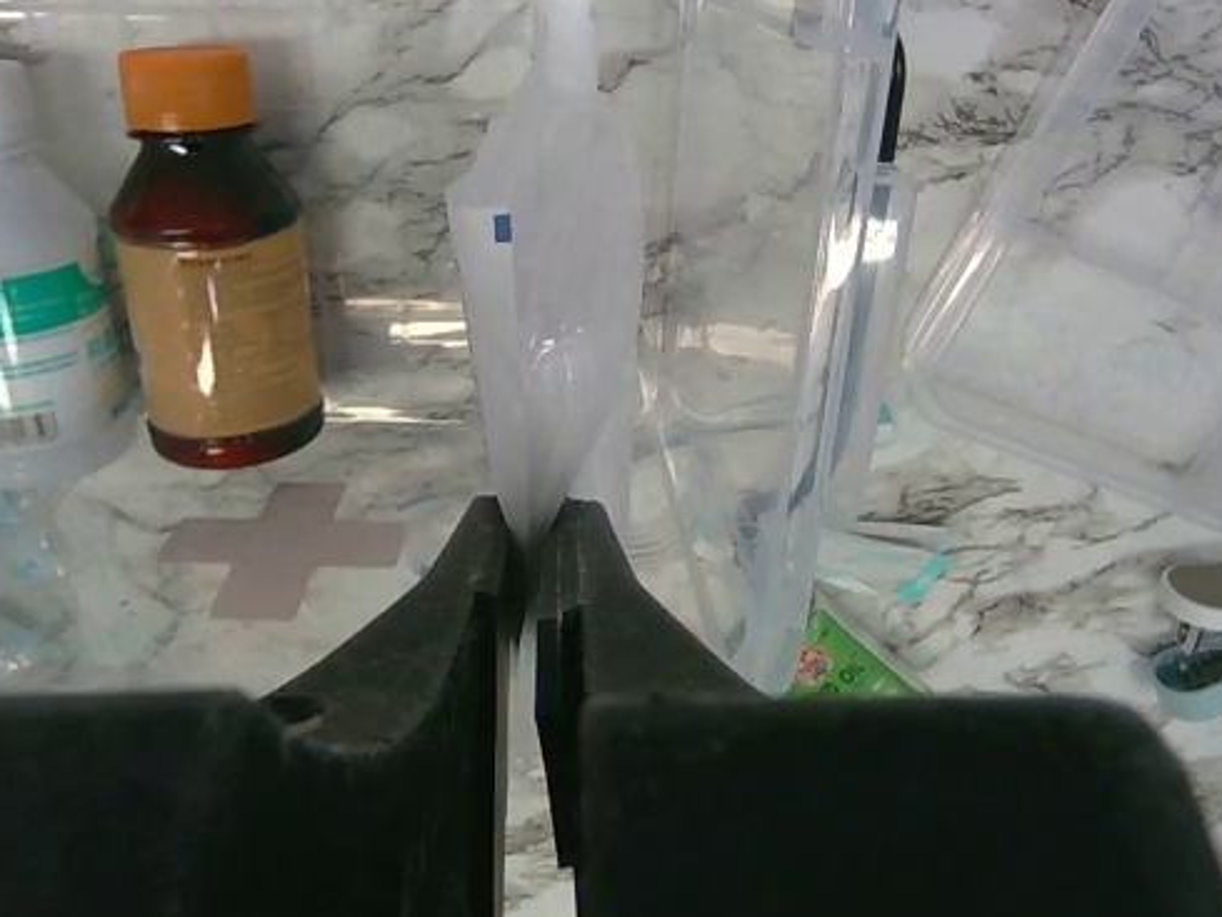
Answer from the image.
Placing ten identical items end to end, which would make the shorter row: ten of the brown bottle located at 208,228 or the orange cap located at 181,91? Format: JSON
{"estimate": "the orange cap"}
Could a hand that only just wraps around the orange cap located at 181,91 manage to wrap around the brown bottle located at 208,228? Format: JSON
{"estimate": "no"}
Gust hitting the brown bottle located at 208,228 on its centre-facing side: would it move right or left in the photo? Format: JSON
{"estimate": "left"}
